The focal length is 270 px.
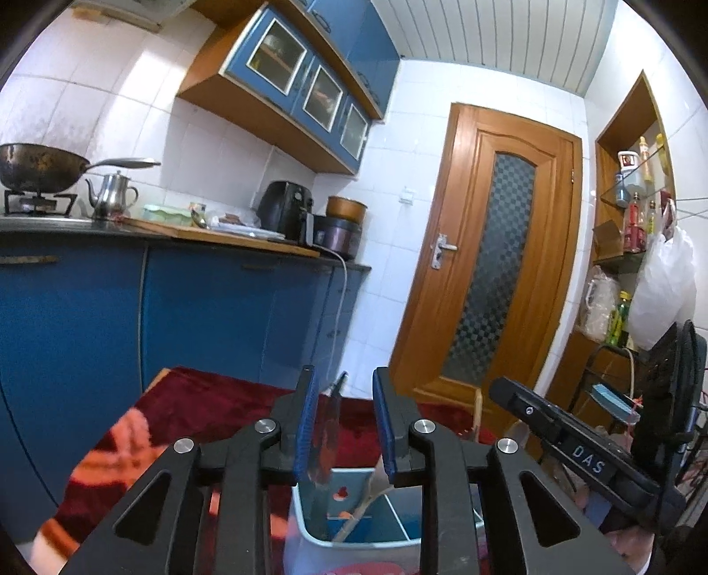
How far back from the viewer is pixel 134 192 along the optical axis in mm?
677

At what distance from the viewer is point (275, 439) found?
0.252 feet

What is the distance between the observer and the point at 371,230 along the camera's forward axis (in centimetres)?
155.2

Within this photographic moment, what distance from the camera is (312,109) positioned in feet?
3.207

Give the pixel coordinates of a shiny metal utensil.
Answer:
(325,437)

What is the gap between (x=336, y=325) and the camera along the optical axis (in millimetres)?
1450

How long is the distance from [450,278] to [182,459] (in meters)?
1.393

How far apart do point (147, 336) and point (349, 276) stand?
3.467ft

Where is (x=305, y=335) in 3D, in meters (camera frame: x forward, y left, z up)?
(1.166, 0.184, -0.143)

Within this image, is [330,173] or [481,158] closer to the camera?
[481,158]

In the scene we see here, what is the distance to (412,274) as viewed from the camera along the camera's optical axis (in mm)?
1479

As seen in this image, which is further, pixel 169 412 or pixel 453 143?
pixel 453 143

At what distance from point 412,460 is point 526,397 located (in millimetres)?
120

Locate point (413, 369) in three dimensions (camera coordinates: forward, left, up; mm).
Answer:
(1423, -350, -361)

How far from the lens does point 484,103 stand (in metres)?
1.191

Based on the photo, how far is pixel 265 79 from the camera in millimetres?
699

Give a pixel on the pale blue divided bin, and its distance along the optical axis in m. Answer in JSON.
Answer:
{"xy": [354, 508], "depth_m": 0.157}

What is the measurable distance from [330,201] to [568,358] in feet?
4.828

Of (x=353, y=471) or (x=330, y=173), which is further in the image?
(x=330, y=173)
